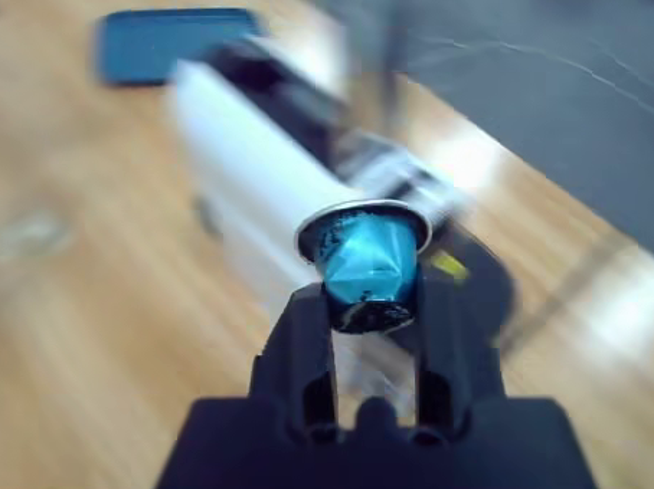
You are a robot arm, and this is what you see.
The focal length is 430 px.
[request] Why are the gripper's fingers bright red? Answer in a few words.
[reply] They aren't red; they're black.
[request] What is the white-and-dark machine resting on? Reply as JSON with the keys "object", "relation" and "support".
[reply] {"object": "white-and-dark machine", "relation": "on", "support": "wooden surface"}
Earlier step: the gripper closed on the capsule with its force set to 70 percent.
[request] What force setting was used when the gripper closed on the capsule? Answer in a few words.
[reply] 70 percent
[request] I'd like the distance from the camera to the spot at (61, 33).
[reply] 69.3 centimeters.
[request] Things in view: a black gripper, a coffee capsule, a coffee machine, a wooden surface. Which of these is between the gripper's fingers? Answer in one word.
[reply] Capsule
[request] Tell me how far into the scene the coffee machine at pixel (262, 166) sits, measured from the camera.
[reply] 28.0 centimeters.
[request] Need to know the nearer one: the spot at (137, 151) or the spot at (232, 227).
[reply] The spot at (232, 227).
